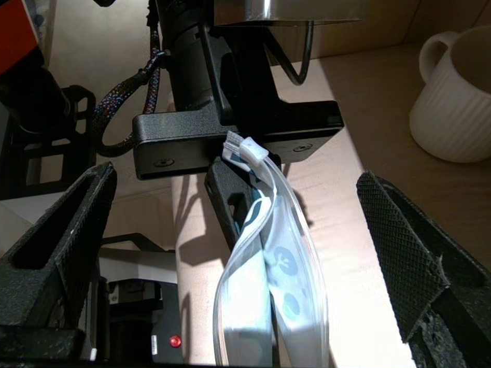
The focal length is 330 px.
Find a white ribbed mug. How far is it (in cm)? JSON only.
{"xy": [476, 105], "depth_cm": 28.0}
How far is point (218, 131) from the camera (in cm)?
16.9
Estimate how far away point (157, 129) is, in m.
0.162
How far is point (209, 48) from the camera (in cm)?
18.2
